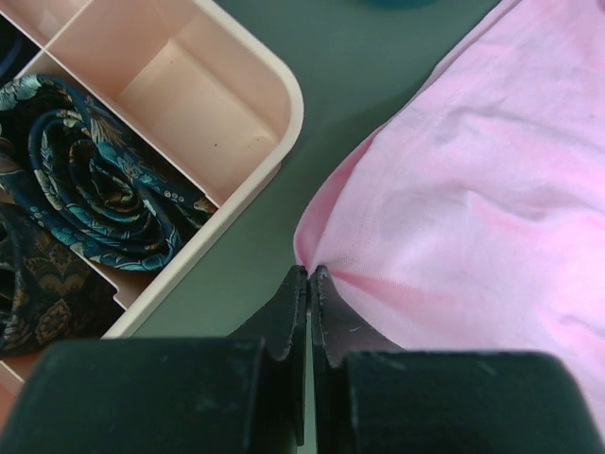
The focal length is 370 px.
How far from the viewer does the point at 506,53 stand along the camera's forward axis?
0.240m

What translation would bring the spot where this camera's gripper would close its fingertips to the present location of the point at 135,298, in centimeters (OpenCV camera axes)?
(-7.8, 1.3, 1.5)

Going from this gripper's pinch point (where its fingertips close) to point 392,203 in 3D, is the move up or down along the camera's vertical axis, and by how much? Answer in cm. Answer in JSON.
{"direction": "up", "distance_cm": 3.3}

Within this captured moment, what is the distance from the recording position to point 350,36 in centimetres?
24.4

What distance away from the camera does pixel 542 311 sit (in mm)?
218

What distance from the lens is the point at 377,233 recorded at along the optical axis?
0.213 m

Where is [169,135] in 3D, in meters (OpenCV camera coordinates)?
(-0.088, -0.059, 0.235)

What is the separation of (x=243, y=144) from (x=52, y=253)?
0.402 feet

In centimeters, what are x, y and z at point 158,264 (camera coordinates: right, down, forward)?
(-6.8, 1.7, 16.8)

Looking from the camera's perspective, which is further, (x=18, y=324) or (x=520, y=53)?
(x=520, y=53)

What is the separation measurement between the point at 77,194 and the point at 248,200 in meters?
0.088

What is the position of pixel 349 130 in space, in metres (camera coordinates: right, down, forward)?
(0.027, -0.063, 0.242)

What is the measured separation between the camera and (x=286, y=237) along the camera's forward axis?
23.8 cm

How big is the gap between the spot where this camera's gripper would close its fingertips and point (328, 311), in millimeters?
54

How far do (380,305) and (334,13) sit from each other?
0.192 m

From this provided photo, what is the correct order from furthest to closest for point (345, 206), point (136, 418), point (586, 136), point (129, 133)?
point (586, 136)
point (345, 206)
point (129, 133)
point (136, 418)

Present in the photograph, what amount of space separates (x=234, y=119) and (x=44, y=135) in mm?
105

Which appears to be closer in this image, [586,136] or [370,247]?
[370,247]

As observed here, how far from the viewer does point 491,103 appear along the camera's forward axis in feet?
0.766

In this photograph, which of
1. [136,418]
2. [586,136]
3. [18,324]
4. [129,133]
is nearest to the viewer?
[136,418]

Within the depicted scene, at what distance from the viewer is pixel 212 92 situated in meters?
0.238

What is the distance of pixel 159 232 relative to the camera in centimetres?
18.3

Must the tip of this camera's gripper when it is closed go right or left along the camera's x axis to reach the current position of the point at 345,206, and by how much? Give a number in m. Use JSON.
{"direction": "right", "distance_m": 0.021}

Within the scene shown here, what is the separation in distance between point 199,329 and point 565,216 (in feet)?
0.780

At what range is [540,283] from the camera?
0.219 meters

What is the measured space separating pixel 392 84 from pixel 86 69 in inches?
7.17

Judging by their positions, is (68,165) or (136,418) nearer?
(136,418)
